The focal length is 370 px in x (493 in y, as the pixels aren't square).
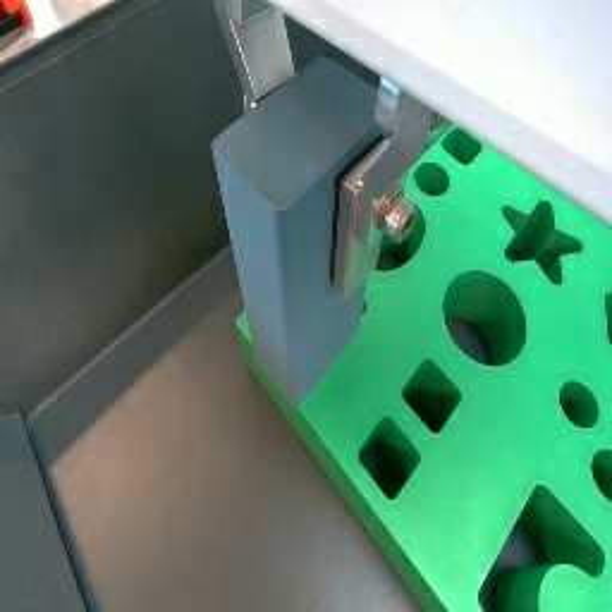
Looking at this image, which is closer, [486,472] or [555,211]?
[486,472]

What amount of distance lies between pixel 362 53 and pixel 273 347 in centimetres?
9.8

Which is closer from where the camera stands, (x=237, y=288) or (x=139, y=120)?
(x=139, y=120)

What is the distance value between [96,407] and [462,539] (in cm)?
24.6

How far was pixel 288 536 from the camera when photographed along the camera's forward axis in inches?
9.33

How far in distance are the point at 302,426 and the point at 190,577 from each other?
3.85 inches

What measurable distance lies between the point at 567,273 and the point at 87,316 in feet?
1.10

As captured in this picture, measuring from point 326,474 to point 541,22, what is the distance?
0.22 m

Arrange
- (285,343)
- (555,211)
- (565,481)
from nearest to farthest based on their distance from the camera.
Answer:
(285,343) < (565,481) < (555,211)

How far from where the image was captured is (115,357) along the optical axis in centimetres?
28.3

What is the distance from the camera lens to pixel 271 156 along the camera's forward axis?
0.11 m

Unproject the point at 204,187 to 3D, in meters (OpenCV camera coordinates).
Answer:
(-0.073, -0.068, 0.287)

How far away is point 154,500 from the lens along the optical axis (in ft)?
0.80

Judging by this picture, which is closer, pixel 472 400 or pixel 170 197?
pixel 472 400

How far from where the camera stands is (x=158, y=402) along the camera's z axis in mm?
270

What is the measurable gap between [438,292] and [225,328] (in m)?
0.16

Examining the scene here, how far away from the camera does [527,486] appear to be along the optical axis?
20.1 centimetres

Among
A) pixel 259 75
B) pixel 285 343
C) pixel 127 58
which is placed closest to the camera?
pixel 259 75

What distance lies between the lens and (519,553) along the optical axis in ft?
0.76

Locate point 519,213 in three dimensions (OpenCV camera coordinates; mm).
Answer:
(162, -51, 271)

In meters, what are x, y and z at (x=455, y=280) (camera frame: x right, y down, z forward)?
(0.107, -0.013, 0.254)

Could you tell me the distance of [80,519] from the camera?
241 mm

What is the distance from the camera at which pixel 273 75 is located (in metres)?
0.13
